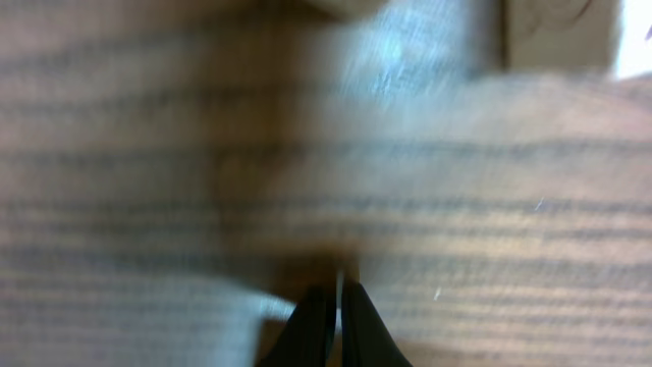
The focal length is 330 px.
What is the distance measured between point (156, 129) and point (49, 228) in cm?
3.9

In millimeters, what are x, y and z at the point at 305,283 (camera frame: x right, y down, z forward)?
(-6, 29, 95)

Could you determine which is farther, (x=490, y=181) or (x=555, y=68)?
(x=490, y=181)

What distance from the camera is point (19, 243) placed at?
84 millimetres

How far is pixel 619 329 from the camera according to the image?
0.11m

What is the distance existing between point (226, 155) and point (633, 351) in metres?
0.15

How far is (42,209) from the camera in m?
0.08

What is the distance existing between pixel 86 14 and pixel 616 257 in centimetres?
15.7

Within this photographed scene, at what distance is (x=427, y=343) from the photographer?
106mm

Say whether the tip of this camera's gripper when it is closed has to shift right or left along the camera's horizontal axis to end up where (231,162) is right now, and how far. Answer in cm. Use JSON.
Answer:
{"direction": "left", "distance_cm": 2.3}

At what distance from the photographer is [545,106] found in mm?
86

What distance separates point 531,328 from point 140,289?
12.2cm

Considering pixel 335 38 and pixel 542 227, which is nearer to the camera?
pixel 335 38

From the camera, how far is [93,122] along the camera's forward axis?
77mm

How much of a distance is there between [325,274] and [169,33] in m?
0.07

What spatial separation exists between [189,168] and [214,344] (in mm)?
54

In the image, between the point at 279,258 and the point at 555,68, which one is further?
the point at 279,258

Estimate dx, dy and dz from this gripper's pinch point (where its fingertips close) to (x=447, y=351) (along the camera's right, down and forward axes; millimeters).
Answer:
(41, 21, 12)

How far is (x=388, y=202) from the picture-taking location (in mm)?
90

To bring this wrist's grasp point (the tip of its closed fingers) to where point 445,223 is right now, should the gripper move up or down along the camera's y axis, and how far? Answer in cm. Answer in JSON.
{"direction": "up", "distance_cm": 2.3}

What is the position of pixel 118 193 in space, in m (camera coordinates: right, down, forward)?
(-0.052, 0.002, 0.082)

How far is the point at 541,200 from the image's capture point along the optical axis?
9.4cm

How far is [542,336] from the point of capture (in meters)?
0.11

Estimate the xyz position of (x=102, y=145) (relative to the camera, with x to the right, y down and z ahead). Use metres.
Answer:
(-0.054, -0.009, 0.078)

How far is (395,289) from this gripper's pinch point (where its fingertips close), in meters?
0.02
